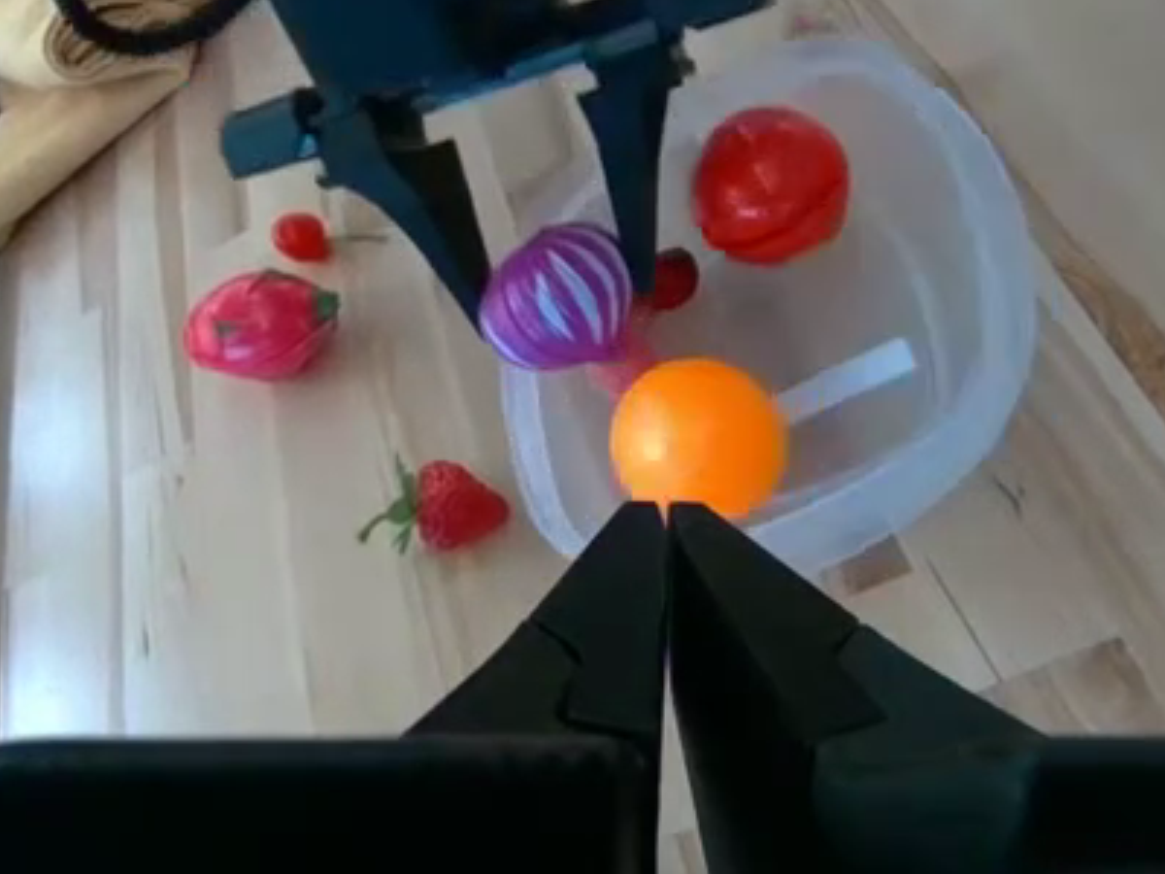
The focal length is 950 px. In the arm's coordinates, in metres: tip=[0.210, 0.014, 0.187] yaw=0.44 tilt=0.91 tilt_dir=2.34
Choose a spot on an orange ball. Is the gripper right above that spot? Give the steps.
Orange ball: at (694, 432)
Spot straight below the gripper: (894, 754)
Offset right in the picture ≈ -0.037 m
Offset up in the picture ≈ 0.085 m
Picture right, in the arm's axes = (cos(yaw), sin(yaw)) = (cos(0.44), sin(0.44)) = (0.905, 0.426)
Picture up, in the arm's axes = (-sin(yaw), cos(yaw)) = (-0.426, 0.905)
Move = offset right * picture right + offset up * picture up = -0.037 * (0.905, 0.426) + 0.085 * (-0.426, 0.905) = (-0.070, 0.061) m
Goal = tip + move = (0.210, 0.014) + (-0.070, 0.061) = (0.140, 0.075) m
Length of the move = sqrt((-0.070)^2 + 0.061^2) = 0.093 m
Lined up (within 0.02 m)? 0.093 >= 0.02, so no
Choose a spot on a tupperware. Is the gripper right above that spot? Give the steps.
Tupperware: at (953, 222)
Spot straight below the gripper: (894, 754)
Offset right in the picture ≈ 0.046 m
Offset up in the picture ≈ 0.174 m
Picture right, in the arm's axes = (cos(yaw), sin(yaw)) = (cos(0.44), sin(0.44)) = (0.905, 0.426)
Picture up, in the arm's axes = (-sin(yaw), cos(yaw)) = (-0.426, 0.905)
Move = offset right * picture right + offset up * picture up = 0.046 * (0.905, 0.426) + 0.174 * (-0.426, 0.905) = (-0.032, 0.177) m
Goal = tip + move = (0.210, 0.014) + (-0.032, 0.177) = (0.178, 0.191) m
Length of the move = sqrt((-0.032)^2 + 0.177^2) = 0.180 m
Lined up (within 0.02 m)? 0.180 >= 0.02, so no
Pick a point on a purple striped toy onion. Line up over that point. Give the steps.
Purple striped toy onion: at (560, 295)
Spot straight below the gripper: (894, 754)
Offset right in the picture ≈ -0.067 m
Offset up in the picture ≈ 0.121 m
Picture right, in the arm's axes = (cos(yaw), sin(yaw)) = (cos(0.44), sin(0.44)) = (0.905, 0.426)
Picture up, in the arm's axes = (-sin(yaw), cos(yaw)) = (-0.426, 0.905)
Move = offset right * picture right + offset up * picture up = -0.067 * (0.905, 0.426) + 0.121 * (-0.426, 0.905) = (-0.112, 0.081) m
Goal = tip + move = (0.210, 0.014) + (-0.112, 0.081) = (0.098, 0.095) m
Length of the move = sqrt((-0.112)^2 + 0.081^2) = 0.138 m
Lined up before moving (within 0.02 m)? 0.138 >= 0.02, so no
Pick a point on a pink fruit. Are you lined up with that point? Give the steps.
Pink fruit: at (251, 319)
Spot straight below the gripper: (894, 754)
Offset right in the picture ≈ -0.229 m
Offset up in the picture ≈ 0.178 m
Picture right, in the arm's axes = (cos(yaw), sin(yaw)) = (cos(0.44), sin(0.44)) = (0.905, 0.426)
Picture up, in the arm's axes = (-sin(yaw), cos(yaw)) = (-0.426, 0.905)
Move = offset right * picture right + offset up * picture up = -0.229 * (0.905, 0.426) + 0.178 * (-0.426, 0.905) = (-0.283, 0.064) m
Goal = tip + move = (0.210, 0.014) + (-0.283, 0.064) = (-0.073, 0.078) m
Length of the move = sqrt((-0.283)^2 + 0.064^2) = 0.290 m
Lined up (within 0.02 m)? 0.290 >= 0.02, so no
